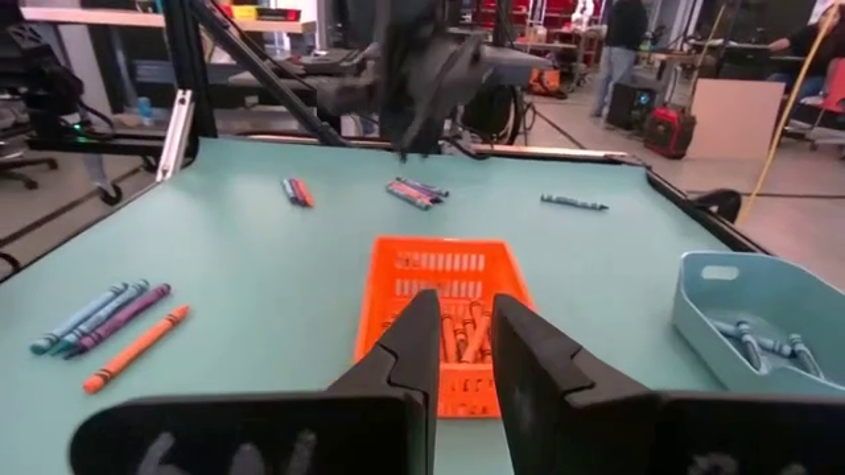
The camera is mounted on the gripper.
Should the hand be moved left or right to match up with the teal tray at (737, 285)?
right
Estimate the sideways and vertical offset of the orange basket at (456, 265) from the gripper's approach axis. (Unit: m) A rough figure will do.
0.01 meters to the right, 0.09 meters down
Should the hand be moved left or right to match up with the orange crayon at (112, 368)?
left
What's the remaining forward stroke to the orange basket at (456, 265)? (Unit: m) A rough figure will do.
~0.23 meters
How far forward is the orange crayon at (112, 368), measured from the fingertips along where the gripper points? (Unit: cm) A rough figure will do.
~13 centimeters
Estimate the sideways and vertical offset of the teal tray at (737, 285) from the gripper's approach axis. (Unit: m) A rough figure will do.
0.25 meters to the right, 0.11 meters down
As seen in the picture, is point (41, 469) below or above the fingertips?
below
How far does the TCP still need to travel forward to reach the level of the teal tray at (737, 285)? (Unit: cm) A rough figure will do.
~23 centimeters
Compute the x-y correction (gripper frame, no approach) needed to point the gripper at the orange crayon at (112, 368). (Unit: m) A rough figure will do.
0.22 meters to the left, 0.12 meters down
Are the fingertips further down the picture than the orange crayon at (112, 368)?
no
